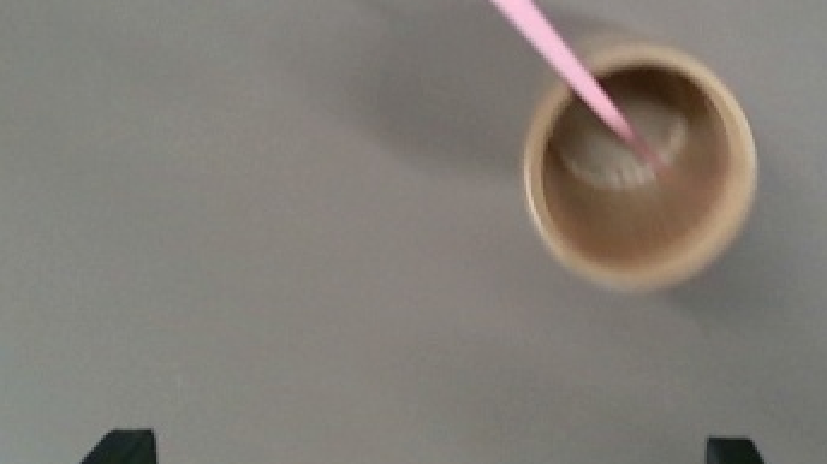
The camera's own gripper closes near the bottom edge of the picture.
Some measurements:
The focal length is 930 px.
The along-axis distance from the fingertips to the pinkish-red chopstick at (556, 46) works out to 164 mm.
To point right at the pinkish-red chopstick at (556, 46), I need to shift 31 mm right and 66 mm up.
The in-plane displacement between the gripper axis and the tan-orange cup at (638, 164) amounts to 77 mm right and 7 mm up.
